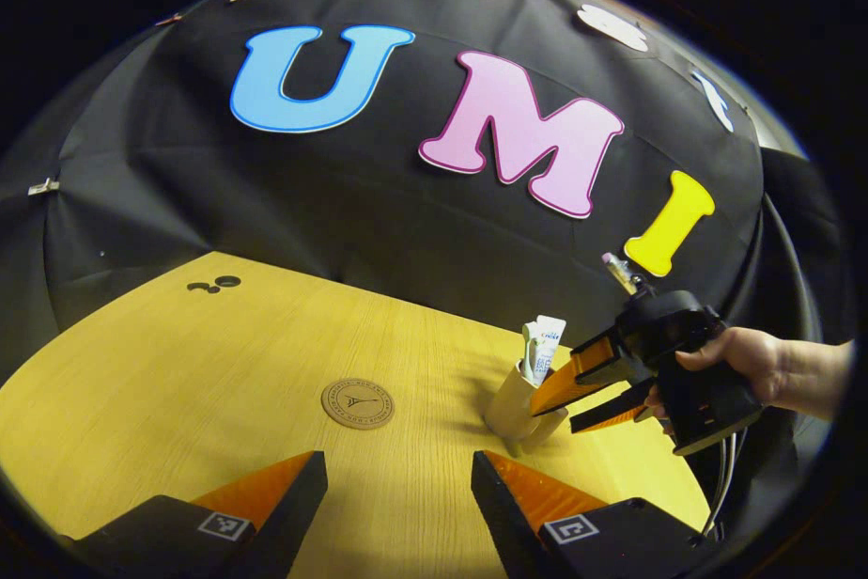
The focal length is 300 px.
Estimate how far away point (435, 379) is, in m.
0.443
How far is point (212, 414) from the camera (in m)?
0.258
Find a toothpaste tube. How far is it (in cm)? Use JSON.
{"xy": [544, 345], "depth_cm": 35.9}
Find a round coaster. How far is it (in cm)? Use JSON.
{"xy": [358, 403], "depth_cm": 34.8}
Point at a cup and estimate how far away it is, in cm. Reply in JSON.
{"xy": [506, 408], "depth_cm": 35.1}
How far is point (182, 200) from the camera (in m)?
0.467
